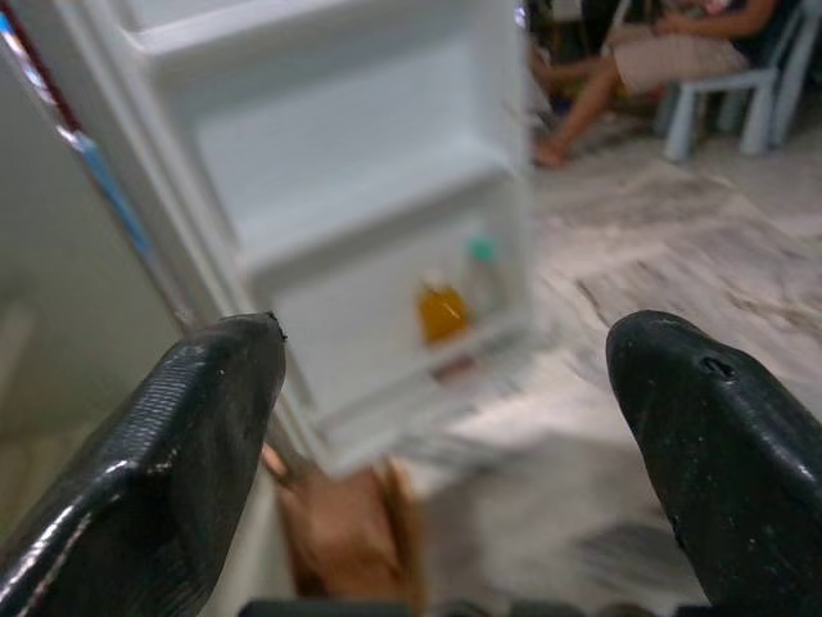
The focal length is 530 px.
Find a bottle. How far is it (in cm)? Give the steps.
Pixel: (483, 277)
Edge pixels: (465, 282), (501, 273)
Span in pixels = √((501 − 465)² + (282 − 273)²) = 37 px
Physical span ≈ 5.3 cm
Distance = focal length × physical span / span in pixels = 530 × 5.3 / 37 = 75.9 cm
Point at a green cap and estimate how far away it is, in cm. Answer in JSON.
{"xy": [480, 247], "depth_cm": 67.7}
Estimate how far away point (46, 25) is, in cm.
39.9
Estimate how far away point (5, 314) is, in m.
0.50
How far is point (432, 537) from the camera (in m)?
0.92
